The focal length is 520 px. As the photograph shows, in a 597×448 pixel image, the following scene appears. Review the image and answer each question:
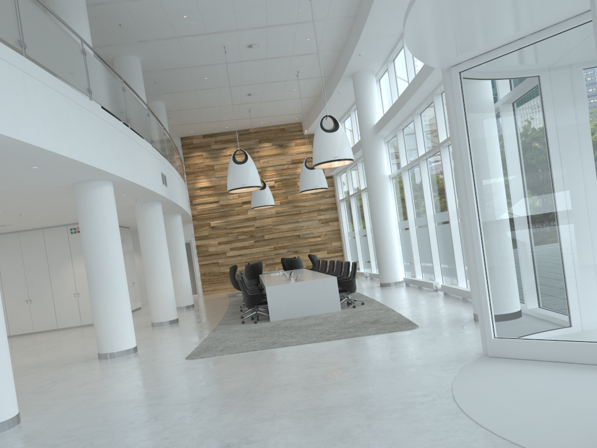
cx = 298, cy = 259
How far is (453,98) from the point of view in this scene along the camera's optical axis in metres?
5.56

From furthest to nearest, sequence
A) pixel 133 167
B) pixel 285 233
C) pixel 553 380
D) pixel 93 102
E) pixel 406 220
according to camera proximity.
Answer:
pixel 285 233
pixel 406 220
pixel 133 167
pixel 93 102
pixel 553 380

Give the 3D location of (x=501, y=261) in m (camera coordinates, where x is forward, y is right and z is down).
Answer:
(5.37, 2.10, 0.02)

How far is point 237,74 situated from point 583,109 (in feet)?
39.6

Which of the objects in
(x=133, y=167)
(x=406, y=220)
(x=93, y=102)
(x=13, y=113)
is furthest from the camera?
(x=406, y=220)

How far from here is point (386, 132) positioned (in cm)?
1437

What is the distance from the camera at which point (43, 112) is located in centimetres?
650

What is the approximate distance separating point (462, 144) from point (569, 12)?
151 cm

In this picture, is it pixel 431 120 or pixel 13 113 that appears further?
pixel 431 120

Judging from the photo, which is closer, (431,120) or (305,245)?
(431,120)

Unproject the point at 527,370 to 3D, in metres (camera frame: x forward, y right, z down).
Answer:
(4.88, 2.16, 1.05)

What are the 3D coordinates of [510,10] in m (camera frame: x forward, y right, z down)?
(4.21, 1.72, -2.03)

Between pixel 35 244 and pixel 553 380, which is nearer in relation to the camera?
pixel 553 380

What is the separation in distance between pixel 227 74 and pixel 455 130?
10.8m

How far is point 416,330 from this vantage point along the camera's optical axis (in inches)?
301

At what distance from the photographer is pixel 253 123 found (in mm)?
21082

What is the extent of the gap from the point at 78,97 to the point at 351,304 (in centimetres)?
688

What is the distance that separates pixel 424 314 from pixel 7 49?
7.17 metres

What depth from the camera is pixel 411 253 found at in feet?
48.3

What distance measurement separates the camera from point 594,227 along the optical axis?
466 centimetres

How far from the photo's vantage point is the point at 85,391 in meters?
6.68

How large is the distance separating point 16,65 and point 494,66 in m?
5.33

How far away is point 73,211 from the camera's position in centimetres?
1271
